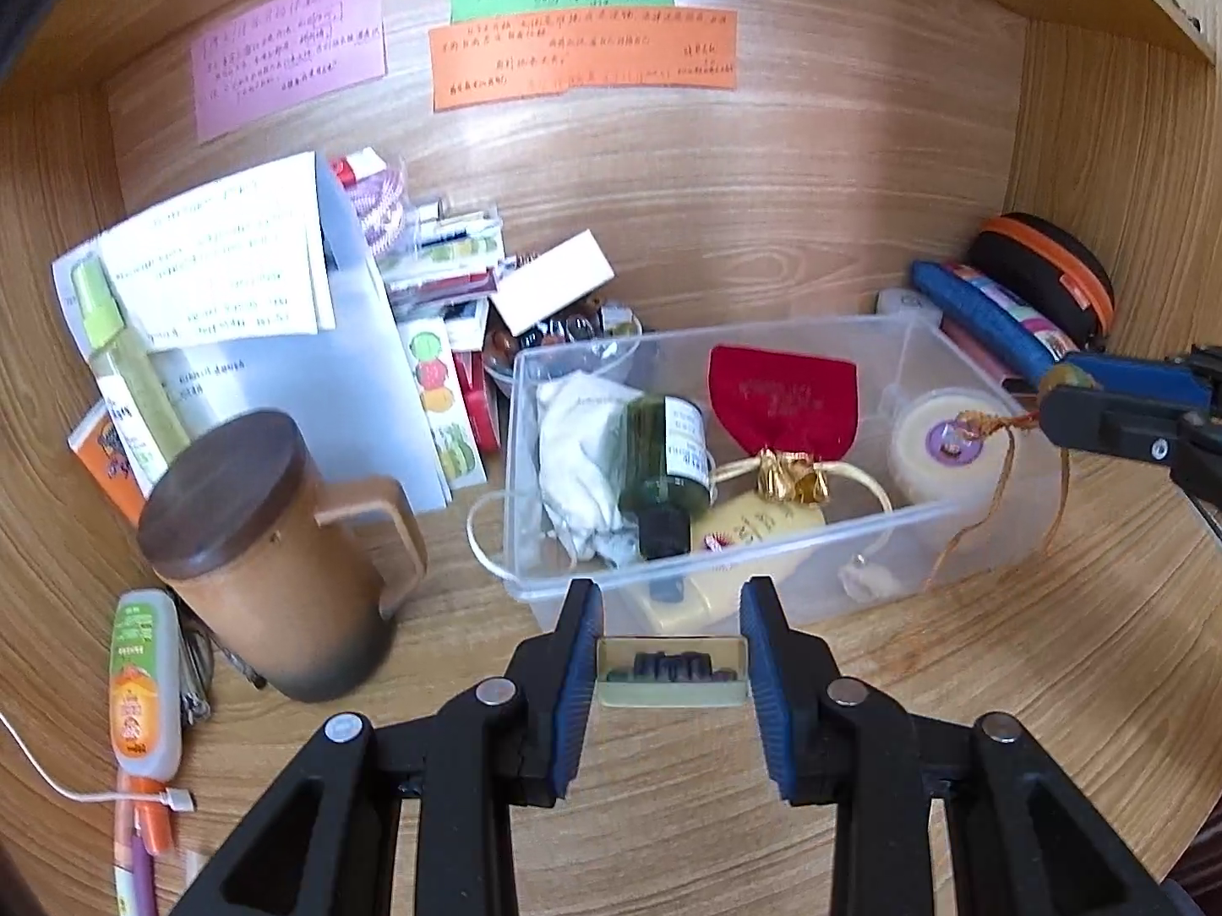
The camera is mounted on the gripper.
Comparing closeness to the camera, which of these claims is a mistake: the red pouch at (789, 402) is nearer or the brown mug is nearer?
Answer:
the red pouch is nearer
If I drag the red pouch straight toward the brown mug, which way does it move in the image, left or right?
Answer:
left
Suppose the red pouch is rotated so it points at the brown mug. Does it then point left or right in the camera's view?
Answer:
left
Switching sharp focus from the brown mug to the red pouch, should the focus distance move farther or nearer?
Answer:
farther
